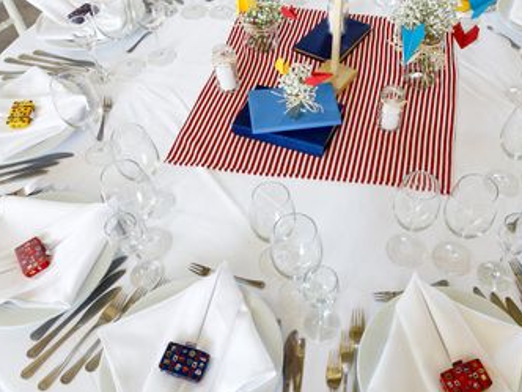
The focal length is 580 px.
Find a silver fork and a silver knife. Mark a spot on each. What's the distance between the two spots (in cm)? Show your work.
Silver fork: at (99, 323), depth ~ 89.0 cm
Silver knife: at (22, 162), depth ~ 110.6 cm
Offset in the image plane ~ 34.7 cm
Depth offset = 110.6 - 89.0 = 21.6 cm
Straight-line distance = sqrt(offset in the image plane**2 + depth offset**2) = sqrt(34.7**2 + 21.6**2) = 40.9 cm
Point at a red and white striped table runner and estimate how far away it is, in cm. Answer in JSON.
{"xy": [356, 129], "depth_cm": 118.9}
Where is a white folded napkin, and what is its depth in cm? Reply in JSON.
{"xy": [2, 262], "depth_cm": 91.0}
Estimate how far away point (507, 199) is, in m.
1.063
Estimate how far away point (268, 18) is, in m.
1.301
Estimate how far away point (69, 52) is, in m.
1.327
